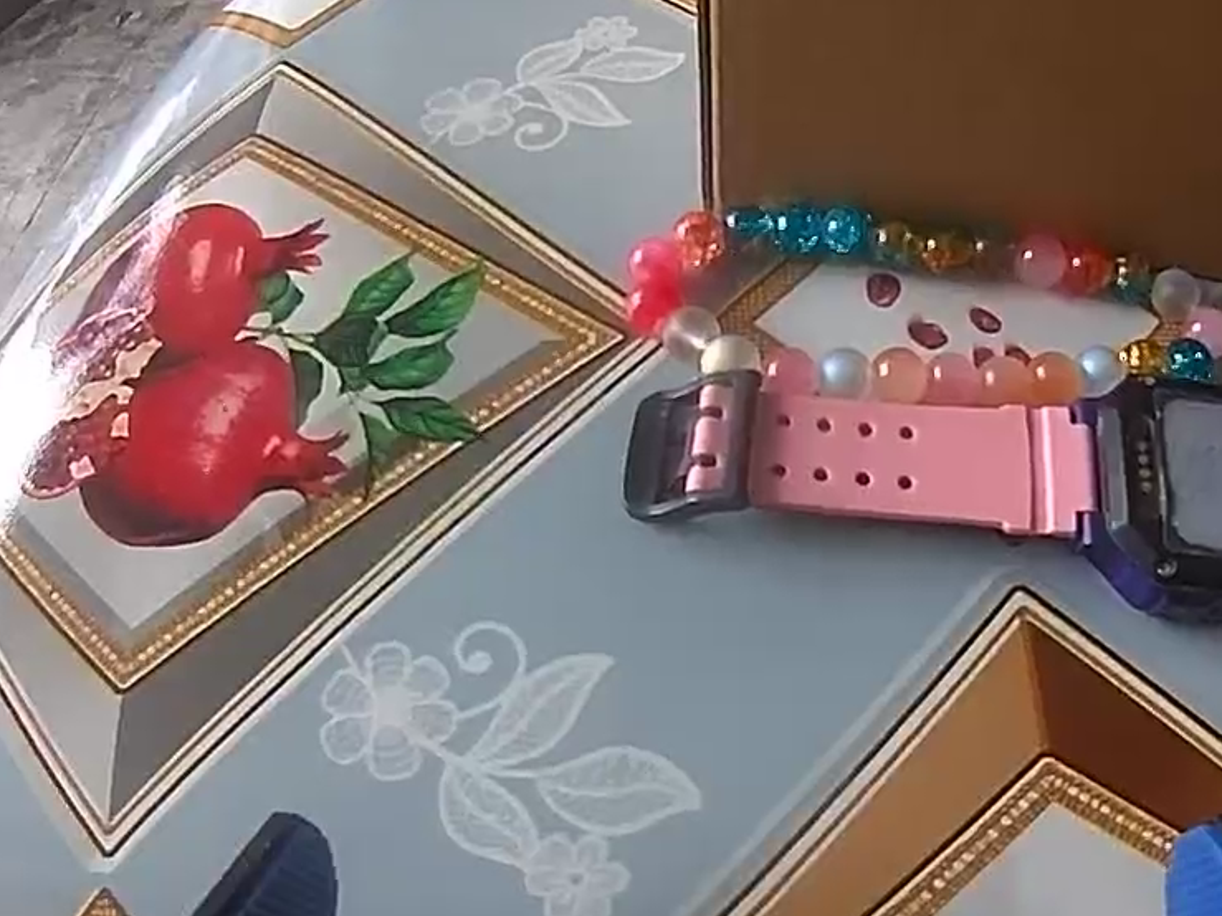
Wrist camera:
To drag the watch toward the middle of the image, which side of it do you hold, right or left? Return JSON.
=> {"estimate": "left"}
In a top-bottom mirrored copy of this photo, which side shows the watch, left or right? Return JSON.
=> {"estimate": "right"}
